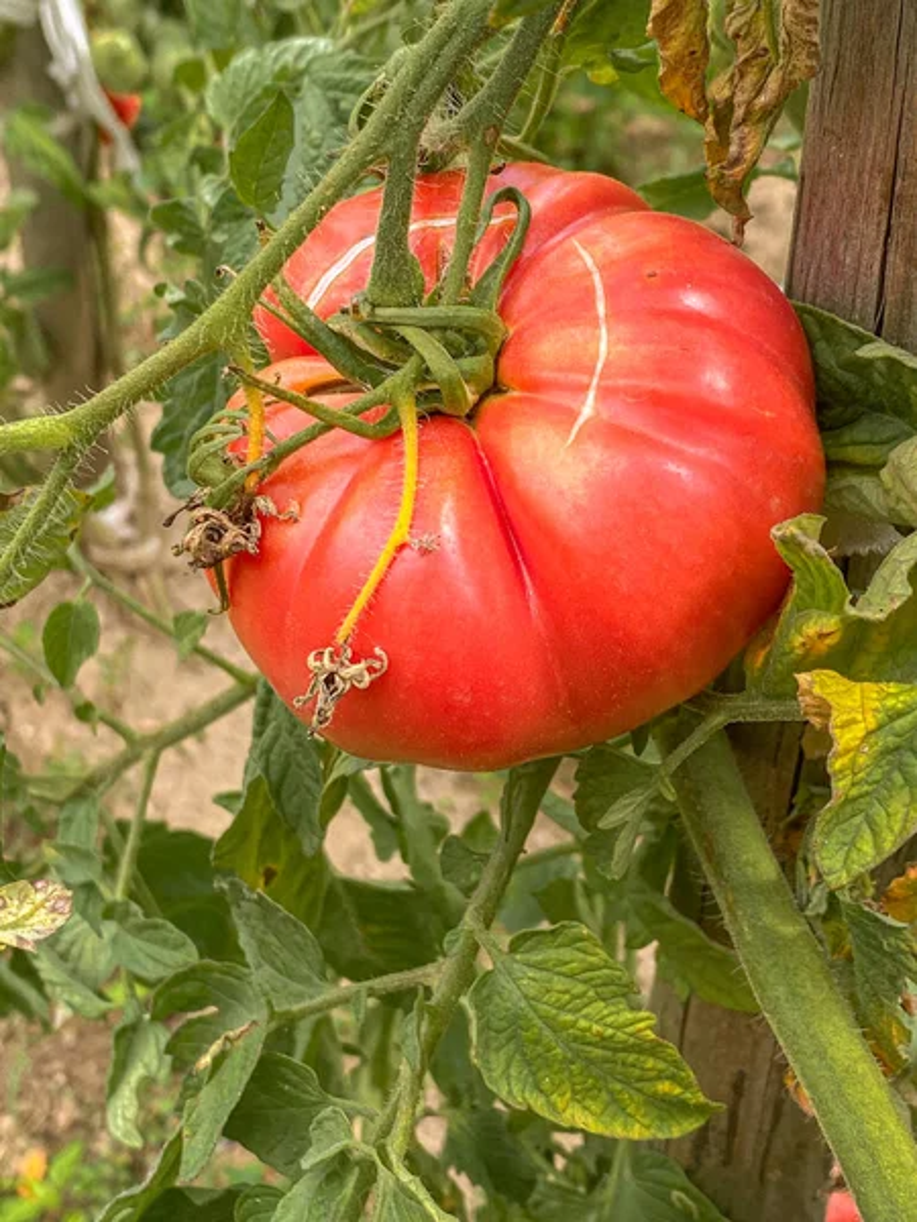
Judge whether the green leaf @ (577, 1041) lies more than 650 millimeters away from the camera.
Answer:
no
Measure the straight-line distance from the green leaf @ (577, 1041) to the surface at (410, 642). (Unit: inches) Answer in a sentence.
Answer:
The straight-line distance between the green leaf @ (577, 1041) and the surface at (410, 642) is 3.3 inches.
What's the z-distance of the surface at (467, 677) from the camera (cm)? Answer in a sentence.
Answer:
The distance between the lens and the surface at (467, 677) is 37.9 centimeters.
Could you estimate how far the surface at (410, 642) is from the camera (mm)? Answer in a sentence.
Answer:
The surface at (410, 642) lies at roughly 377 millimeters from the camera.
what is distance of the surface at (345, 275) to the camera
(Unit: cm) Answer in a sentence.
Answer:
The surface at (345, 275) has a depth from the camera of 41.7 centimeters.
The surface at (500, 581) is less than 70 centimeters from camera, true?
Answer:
yes
